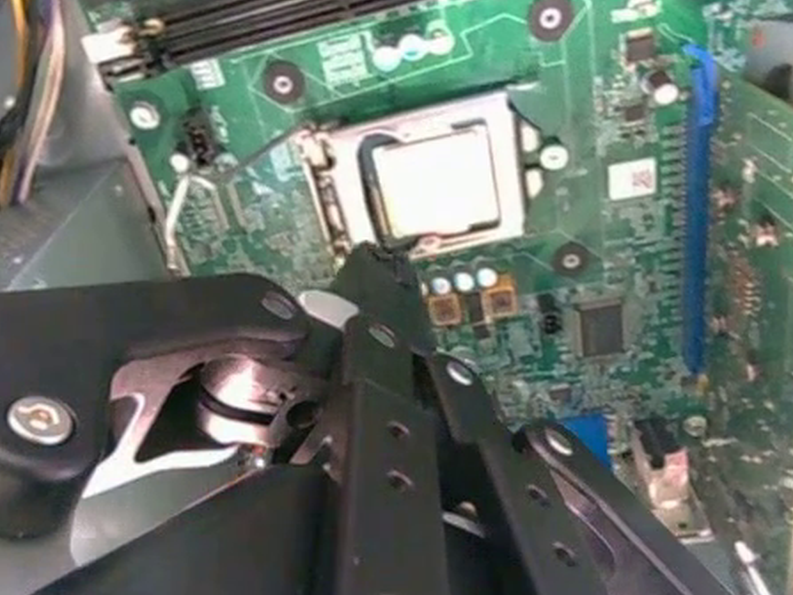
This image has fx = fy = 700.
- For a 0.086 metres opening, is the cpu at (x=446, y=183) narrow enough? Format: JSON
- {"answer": true}
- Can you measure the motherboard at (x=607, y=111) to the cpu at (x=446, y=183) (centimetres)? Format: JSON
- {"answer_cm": 5.0}
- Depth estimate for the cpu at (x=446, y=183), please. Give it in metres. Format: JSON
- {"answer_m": 0.211}
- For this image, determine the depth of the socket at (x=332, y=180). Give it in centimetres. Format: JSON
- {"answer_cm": 21.3}
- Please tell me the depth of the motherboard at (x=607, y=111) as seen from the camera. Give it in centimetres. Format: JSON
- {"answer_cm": 20.1}
